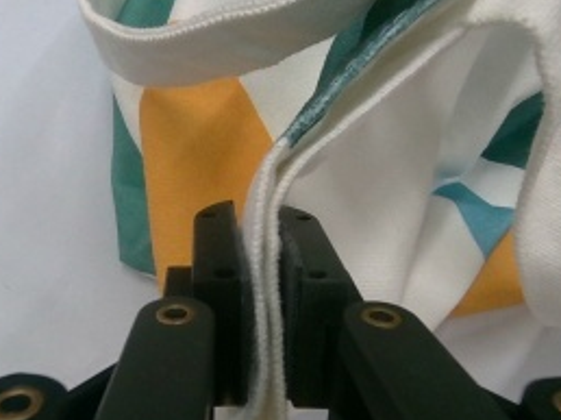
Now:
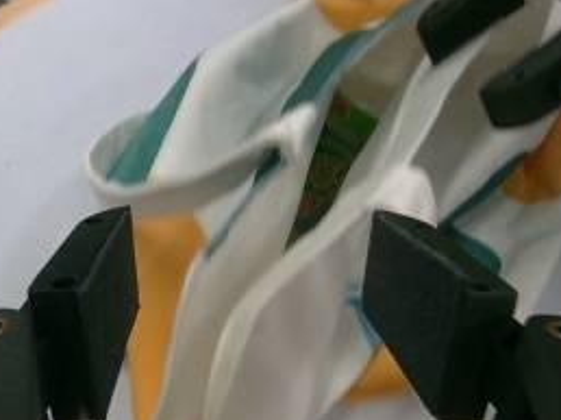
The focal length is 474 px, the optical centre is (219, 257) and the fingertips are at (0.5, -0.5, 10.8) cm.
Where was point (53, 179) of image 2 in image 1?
[41, 39]
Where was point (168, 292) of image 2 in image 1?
[203, 193]
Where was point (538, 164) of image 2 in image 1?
out of view
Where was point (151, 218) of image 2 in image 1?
[177, 86]
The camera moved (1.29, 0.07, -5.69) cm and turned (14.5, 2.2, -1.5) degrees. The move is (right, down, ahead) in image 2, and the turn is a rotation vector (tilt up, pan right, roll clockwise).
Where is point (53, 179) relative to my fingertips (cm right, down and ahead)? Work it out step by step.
Same point in image 1: (41, 39)
Lens distortion: small, but the point shifts too little to triangulate reliably
Estimated depth ≈ 31.0 cm
Right of the camera = (x - centre x) · depth / focal length = (53 - 219) · 31.0 / 474 = -10.9 cm
Down from the camera = (y - centre y) · depth / focal length = (179 - 257) · 31.0 / 474 = -5.1 cm
From the fingertips = (right, down, depth) - fingertips = (-10.9, -5.1, 31.0) - (0.5, -0.5, 10.8) = (-11.4, -4.6, 20.2) cm
If I closed now, would that point be between the fingertips? no
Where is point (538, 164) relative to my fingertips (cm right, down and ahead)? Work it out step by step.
Same point in image 1: out of view, so can't triangulate
Estimated depth ≈ 26.7 cm
Right of the camera ≈ 18.2 cm
Down from the camera ≈ -5.3 cm
From the fingertips = (right, down, depth) - fingertips = (18.2, -5.3, 26.7) - (0.5, -0.5, 10.8) = (17.7, -4.8, 15.9) cm
If I closed now, would that point be between the fingertips? no
